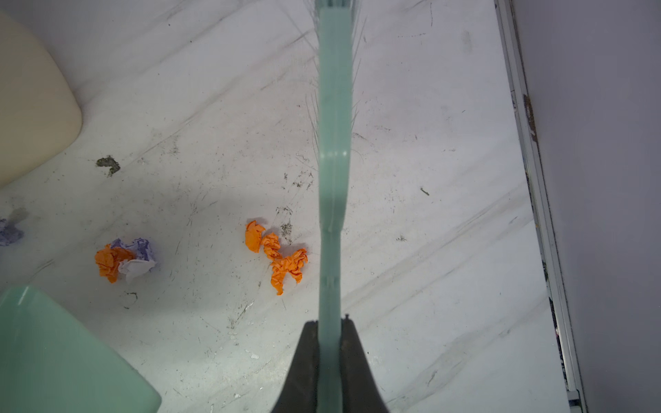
What's the z-distance of pixel [388, 49] from the camera? Answer in a sentence. In this image, the depth of pixel [388, 49] is roughly 13.7 inches.
Compute the depth of pixel [543, 311] in camera coordinates. Answer in a sentence. Pixel [543, 311] sits 12.3 inches from the camera.
Depth estimate for pixel [113, 95], please. Answer in a sentence. The camera sees pixel [113, 95] at a depth of 12.8 inches.
what is distance of pixel [248, 49] to the camera
Answer in a sentence. Along the camera's viewing axis, pixel [248, 49] is 13.4 inches out.
Distance of pixel [386, 246] from the lens? Answer in a sentence. The depth of pixel [386, 246] is 12.4 inches.
Can you tell how far pixel [79, 262] is from the camera? Answer in a sentence. Pixel [79, 262] sits 11.7 inches from the camera.
